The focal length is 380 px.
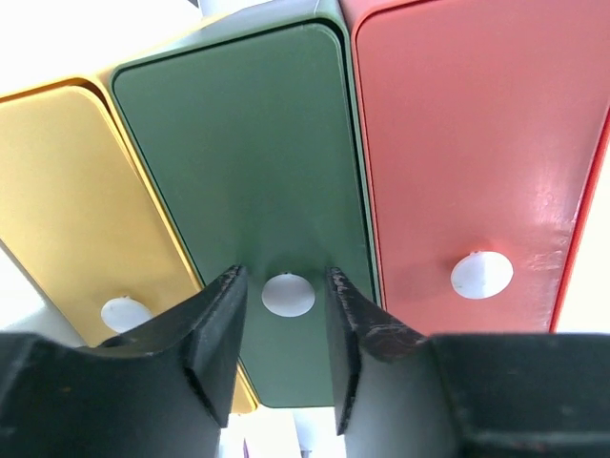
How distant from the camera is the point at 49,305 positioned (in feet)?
0.550

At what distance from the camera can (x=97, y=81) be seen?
0.111 metres

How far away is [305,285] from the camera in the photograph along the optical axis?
0.478 feet

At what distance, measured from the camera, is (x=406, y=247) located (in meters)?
0.135

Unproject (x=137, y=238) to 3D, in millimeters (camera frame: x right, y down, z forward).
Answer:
(-60, 2, 141)

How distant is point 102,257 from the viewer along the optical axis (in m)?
0.148

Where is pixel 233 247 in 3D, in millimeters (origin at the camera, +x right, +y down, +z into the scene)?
(-24, 6, 140)

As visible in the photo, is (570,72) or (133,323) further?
(133,323)

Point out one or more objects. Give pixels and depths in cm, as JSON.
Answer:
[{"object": "green drawer", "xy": [257, 162], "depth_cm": 11.9}]

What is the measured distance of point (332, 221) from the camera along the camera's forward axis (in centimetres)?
13.0

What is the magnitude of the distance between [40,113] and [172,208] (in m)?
0.049

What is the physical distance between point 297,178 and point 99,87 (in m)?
0.066

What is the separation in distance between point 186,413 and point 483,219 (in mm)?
107

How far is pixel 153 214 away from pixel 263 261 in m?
0.044

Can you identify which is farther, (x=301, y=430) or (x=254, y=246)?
(x=301, y=430)

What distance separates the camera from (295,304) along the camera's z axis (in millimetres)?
149

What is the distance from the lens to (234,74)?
104mm

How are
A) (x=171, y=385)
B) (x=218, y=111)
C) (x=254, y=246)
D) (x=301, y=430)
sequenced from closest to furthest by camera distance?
(x=171, y=385)
(x=218, y=111)
(x=254, y=246)
(x=301, y=430)
